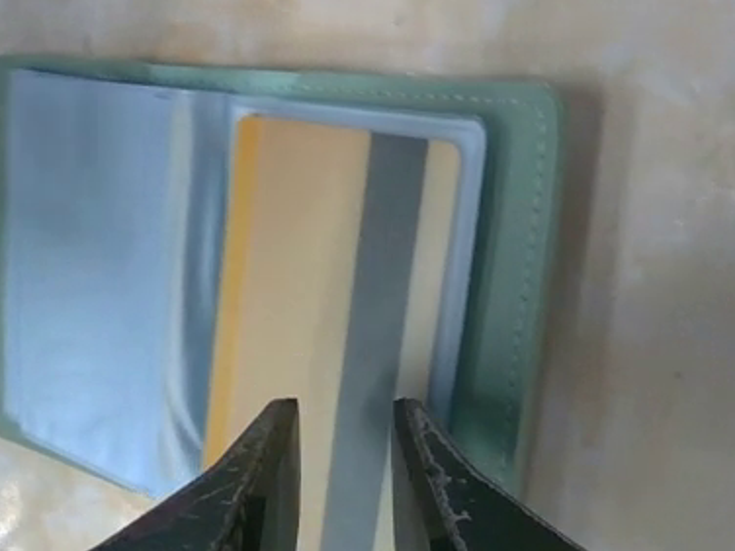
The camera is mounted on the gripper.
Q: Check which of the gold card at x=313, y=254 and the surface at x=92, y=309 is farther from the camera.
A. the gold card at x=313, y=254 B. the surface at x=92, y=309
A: B
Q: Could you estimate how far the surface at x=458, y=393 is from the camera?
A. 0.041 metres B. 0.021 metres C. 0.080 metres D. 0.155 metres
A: D
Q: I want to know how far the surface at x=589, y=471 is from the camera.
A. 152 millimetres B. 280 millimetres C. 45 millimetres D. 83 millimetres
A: A
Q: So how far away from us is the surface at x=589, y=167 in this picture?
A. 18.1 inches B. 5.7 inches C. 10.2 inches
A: B
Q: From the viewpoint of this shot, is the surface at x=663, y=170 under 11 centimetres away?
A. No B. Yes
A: A
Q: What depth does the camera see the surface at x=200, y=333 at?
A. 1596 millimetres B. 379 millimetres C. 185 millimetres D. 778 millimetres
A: C
